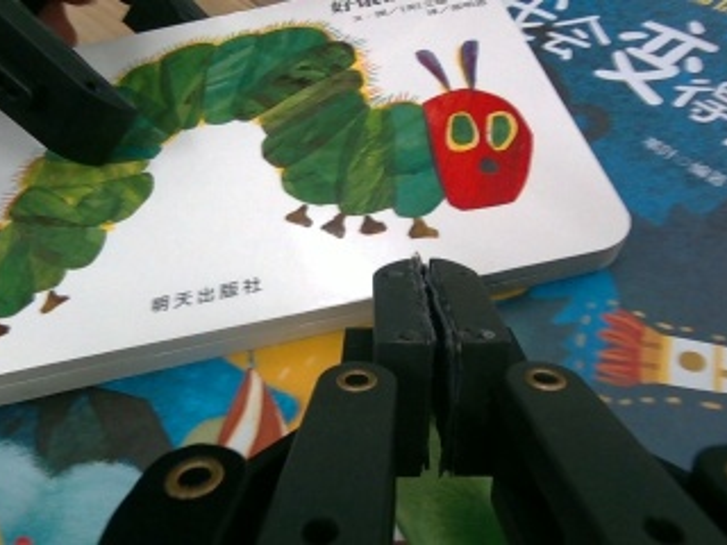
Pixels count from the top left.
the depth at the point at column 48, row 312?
10.5 cm, roughly.
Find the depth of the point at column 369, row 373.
Somewhere near 6.8 cm.
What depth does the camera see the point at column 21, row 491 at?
Roughly 11.0 cm.
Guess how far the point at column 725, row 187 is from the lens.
That's 12.0 cm.
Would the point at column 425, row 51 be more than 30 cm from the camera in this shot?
no
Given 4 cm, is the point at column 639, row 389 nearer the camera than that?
no
